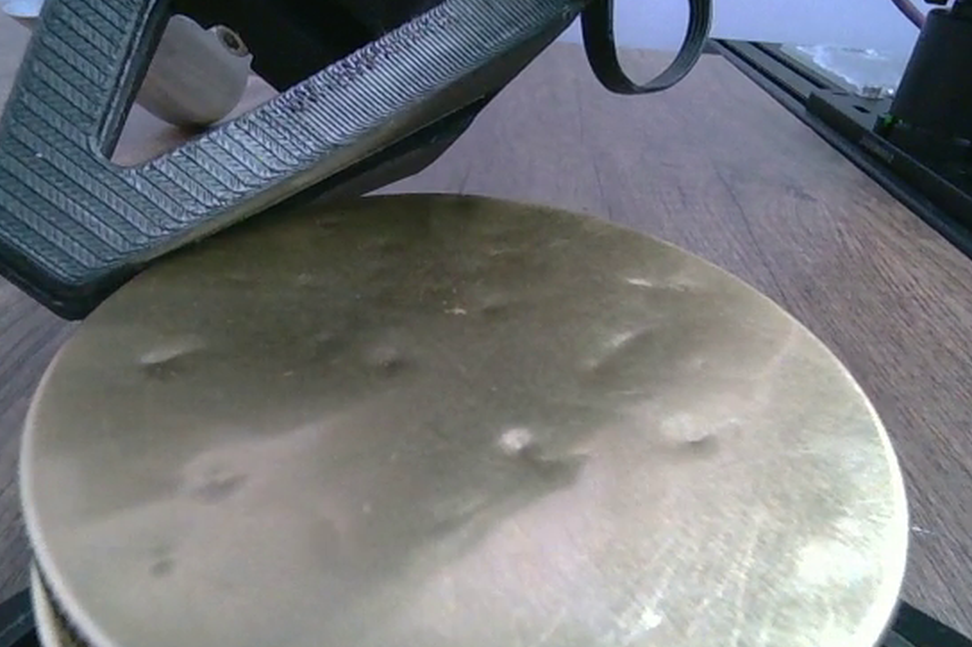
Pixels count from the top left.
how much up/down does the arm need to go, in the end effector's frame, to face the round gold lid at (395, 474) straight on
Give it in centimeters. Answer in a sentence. I'd say 3.5cm up.
